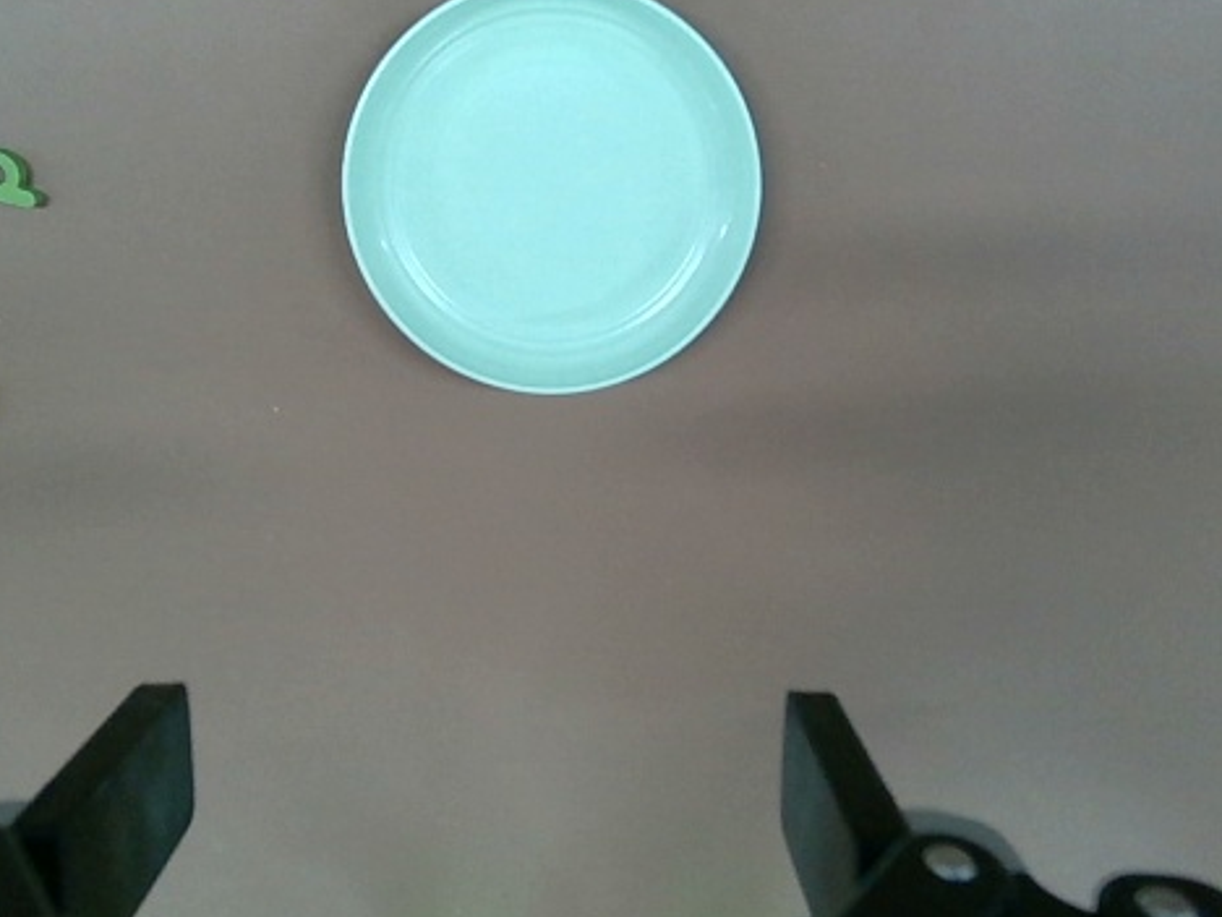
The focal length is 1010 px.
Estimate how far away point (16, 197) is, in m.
0.492
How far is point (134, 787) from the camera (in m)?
0.130
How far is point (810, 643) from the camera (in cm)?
57.7
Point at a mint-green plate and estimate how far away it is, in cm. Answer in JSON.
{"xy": [552, 158], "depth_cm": 49.4}
